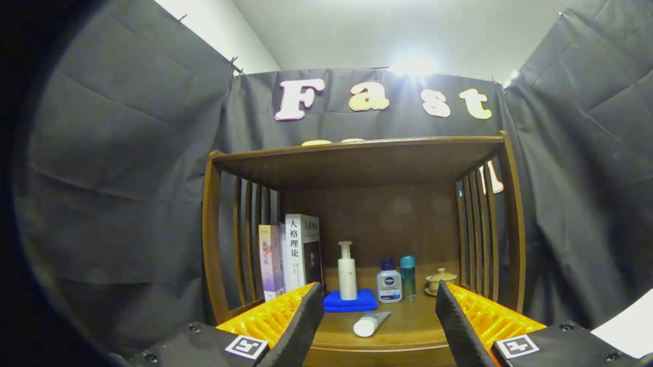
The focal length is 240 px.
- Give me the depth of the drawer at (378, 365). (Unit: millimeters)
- 273 millimetres
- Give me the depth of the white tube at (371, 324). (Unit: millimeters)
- 346 millimetres
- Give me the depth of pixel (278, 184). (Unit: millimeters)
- 667 millimetres
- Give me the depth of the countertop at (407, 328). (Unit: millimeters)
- 358 millimetres
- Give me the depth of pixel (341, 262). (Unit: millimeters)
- 580 millimetres
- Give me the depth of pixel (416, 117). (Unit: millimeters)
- 1323 millimetres
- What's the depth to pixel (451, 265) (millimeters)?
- 591 millimetres
